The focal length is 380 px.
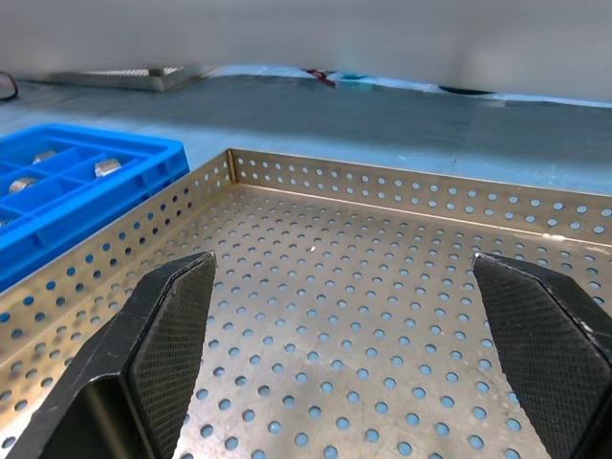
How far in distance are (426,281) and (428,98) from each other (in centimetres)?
42.7

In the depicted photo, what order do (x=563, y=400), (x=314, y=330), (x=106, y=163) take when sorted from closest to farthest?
(x=563, y=400) < (x=314, y=330) < (x=106, y=163)

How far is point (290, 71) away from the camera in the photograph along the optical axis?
2.581 ft

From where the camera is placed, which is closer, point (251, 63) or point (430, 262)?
point (430, 262)

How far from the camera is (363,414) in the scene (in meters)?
0.186

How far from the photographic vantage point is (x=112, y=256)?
0.920 feet

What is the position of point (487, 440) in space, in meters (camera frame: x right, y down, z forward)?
(0.085, 0.095, 0.172)

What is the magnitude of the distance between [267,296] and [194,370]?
177 mm

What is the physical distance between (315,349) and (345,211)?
15.2cm

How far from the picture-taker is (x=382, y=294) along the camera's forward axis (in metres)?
0.253

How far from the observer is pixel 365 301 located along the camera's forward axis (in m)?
0.248

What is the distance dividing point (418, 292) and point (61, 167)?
0.392m

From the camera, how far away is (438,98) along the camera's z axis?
592 millimetres

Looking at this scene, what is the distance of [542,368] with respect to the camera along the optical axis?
7.3 centimetres

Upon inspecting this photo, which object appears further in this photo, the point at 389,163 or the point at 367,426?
the point at 389,163

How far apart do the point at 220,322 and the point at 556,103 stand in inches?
21.98

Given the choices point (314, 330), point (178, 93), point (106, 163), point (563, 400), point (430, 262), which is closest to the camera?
point (563, 400)

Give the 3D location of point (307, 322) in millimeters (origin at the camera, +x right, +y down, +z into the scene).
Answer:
(4, 57, 237)

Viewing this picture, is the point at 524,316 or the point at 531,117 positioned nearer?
the point at 524,316

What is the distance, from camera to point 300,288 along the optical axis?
263 mm

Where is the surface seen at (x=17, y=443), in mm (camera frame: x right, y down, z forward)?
(-37, 28, 49)

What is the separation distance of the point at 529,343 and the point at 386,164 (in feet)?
1.160

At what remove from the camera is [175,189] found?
0.325 metres
